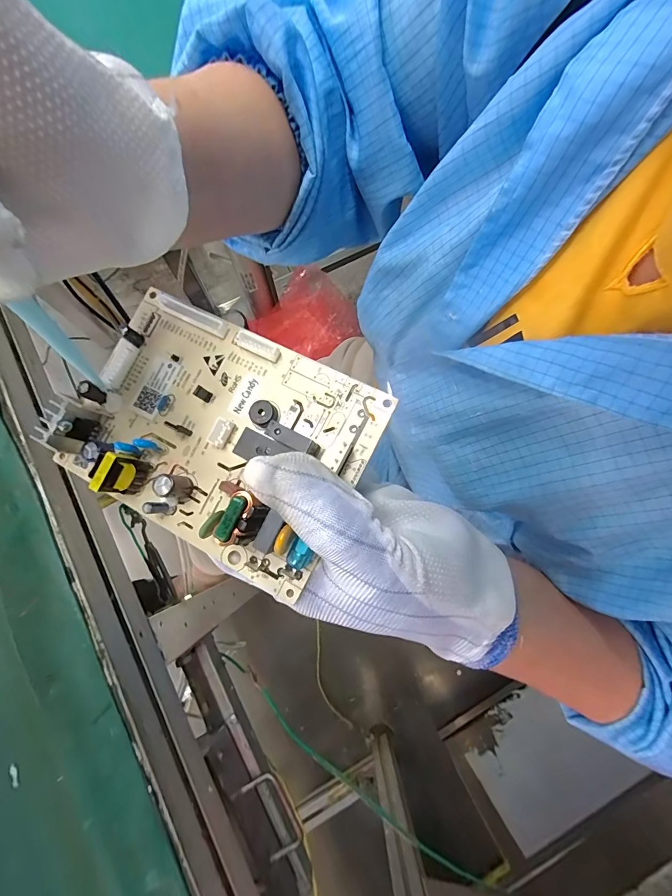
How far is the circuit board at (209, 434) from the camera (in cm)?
17.0
